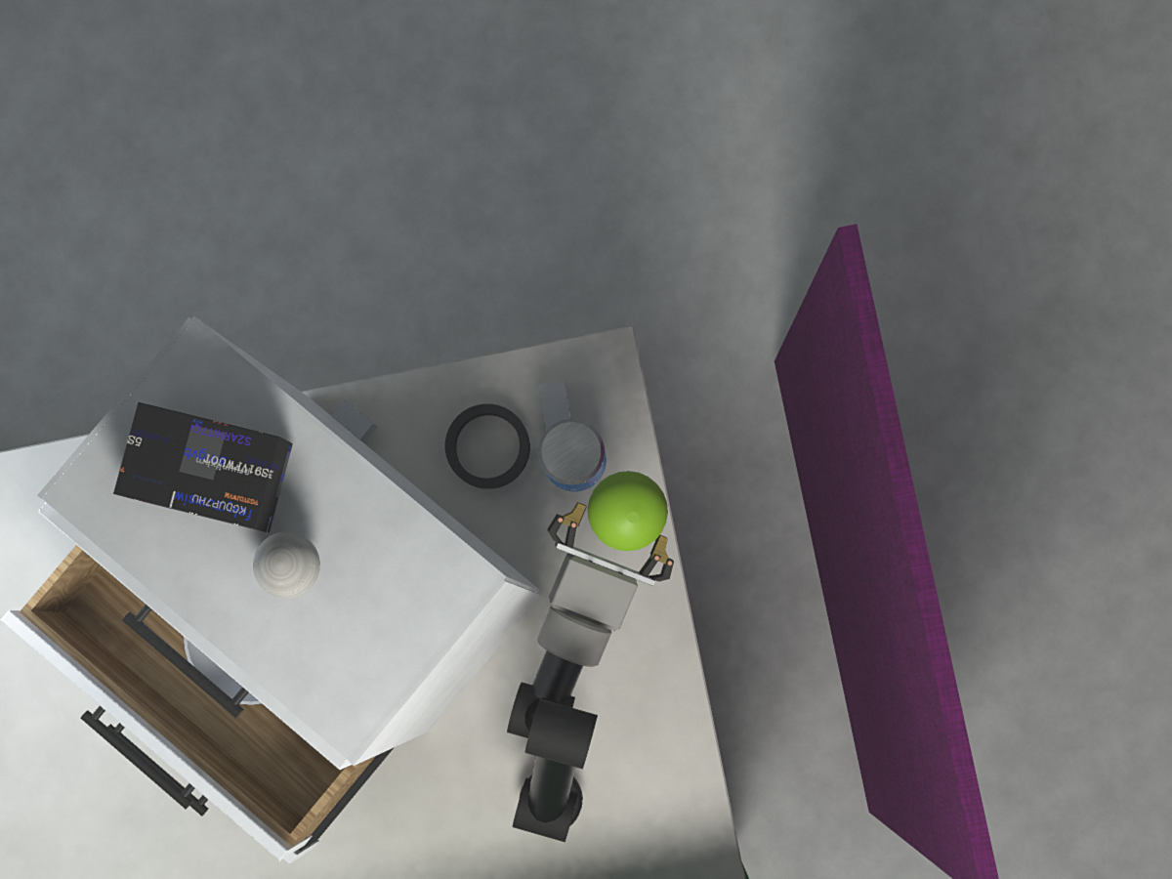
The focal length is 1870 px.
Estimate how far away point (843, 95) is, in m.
2.902
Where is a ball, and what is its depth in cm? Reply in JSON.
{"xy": [286, 565], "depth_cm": 157.1}
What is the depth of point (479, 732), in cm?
216.5
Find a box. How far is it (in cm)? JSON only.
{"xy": [203, 467], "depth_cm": 157.9}
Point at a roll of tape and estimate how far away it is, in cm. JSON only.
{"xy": [471, 416], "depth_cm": 217.9}
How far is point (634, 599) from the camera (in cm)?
217.5
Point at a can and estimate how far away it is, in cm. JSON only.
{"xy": [572, 455], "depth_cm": 208.4}
